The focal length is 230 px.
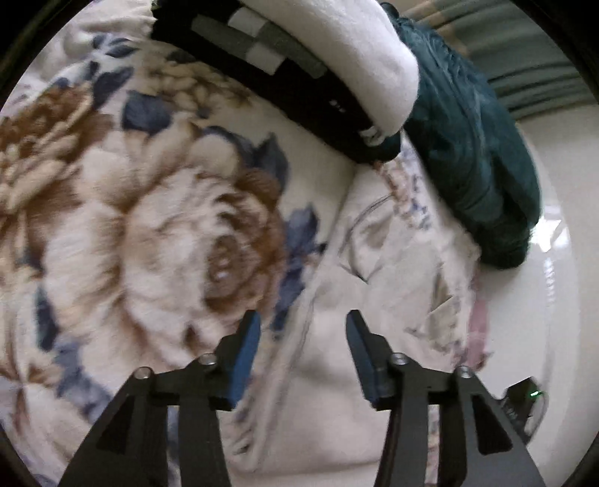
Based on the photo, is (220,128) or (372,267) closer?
(220,128)

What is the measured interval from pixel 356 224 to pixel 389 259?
66 millimetres

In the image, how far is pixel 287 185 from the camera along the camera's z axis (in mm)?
183

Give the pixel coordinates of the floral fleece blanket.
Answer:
(157, 232)

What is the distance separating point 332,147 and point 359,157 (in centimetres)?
3.7

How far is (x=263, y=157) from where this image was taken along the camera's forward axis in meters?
0.17

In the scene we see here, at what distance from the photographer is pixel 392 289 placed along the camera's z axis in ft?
0.83

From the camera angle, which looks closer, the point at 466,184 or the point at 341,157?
the point at 341,157

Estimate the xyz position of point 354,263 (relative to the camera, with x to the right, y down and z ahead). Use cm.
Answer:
(5.3, 0.9, 22.0)

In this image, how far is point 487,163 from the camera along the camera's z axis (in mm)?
337

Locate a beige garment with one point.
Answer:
(330, 378)

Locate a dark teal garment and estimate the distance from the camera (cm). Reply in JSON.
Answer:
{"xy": [476, 150], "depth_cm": 32.1}

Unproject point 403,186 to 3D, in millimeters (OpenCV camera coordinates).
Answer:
(151, -98, 301)

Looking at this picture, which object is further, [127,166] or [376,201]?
[376,201]

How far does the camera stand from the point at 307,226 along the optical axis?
192 millimetres

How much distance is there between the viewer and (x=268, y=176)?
173 millimetres

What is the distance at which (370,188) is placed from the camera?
0.25 metres

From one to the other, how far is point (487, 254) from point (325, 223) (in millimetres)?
747

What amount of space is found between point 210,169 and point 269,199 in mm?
51

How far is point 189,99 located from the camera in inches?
5.01
